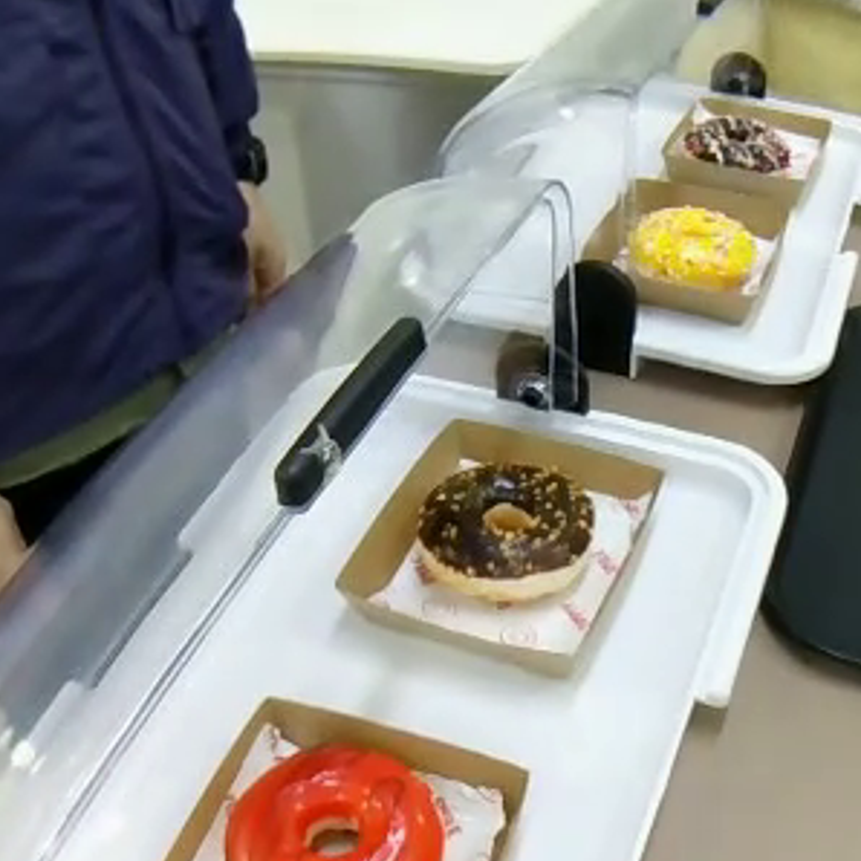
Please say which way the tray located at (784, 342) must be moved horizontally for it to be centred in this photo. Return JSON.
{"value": "left"}
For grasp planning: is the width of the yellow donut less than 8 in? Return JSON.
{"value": true}
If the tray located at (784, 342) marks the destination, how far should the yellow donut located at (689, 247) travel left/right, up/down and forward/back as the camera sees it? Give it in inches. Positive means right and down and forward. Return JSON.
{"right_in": 2.5, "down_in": 3.0, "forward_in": -1.1}
